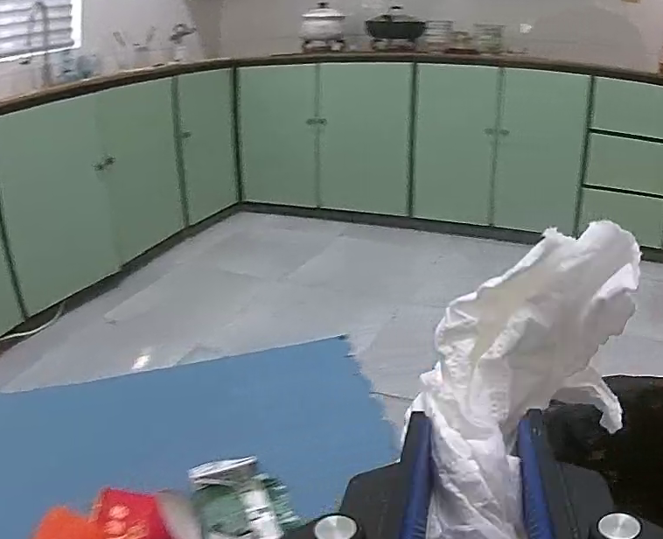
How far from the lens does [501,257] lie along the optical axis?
1967mm

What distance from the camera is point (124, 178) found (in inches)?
76.47

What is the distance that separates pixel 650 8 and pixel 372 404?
2348 millimetres

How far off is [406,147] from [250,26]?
1.349 m

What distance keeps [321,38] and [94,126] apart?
114.9cm

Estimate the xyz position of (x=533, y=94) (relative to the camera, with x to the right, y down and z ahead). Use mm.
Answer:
(731, -674, 1850)

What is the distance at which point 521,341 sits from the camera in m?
0.115

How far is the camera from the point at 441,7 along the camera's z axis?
233.1cm

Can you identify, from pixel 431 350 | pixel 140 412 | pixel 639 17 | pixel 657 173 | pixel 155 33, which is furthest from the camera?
pixel 155 33

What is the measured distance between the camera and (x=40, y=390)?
51.2 cm

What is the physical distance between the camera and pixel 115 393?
50.5 cm

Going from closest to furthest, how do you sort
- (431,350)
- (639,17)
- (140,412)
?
(140,412) → (431,350) → (639,17)

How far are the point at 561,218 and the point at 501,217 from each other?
0.802ft

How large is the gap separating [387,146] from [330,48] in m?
0.611

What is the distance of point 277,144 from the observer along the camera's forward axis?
2.454 metres

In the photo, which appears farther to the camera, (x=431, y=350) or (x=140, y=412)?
(x=431, y=350)

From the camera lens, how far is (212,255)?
2181 millimetres

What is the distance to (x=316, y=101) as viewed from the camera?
2285 mm

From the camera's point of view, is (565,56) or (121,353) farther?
(565,56)

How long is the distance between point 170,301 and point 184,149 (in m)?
0.733

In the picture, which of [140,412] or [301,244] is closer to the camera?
[140,412]

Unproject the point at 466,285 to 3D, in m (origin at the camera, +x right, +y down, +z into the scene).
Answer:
(0.456, 0.055, 1.777)

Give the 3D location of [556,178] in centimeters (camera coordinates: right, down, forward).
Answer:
(85.8, -36.0, 192.9)
